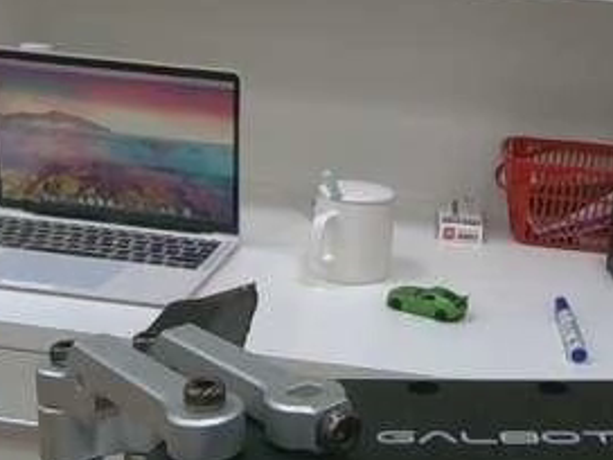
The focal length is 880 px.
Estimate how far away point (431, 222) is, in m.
1.231
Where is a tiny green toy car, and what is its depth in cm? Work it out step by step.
Position in the image: (431, 303)
Edge pixels: (388, 291), (467, 310)
Apparent size = sqrt((467 - 388)**2 + (310 - 291)**2) = 81 px
Physical size ~ 8.6 cm
Depth = focal length * physical size / apparent size = 880 * 8.6 / 81 = 93.4 cm
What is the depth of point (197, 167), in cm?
101.8
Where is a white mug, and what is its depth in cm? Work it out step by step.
Position in the image: (352, 235)
Edge pixels: (311, 229), (391, 235)
Apparent size = sqrt((391 - 311)**2 + (235 - 229)**2) = 80 px
Physical size ~ 8.8 cm
Depth = focal length * physical size / apparent size = 880 * 8.8 / 80 = 96.8 cm
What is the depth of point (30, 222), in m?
1.023
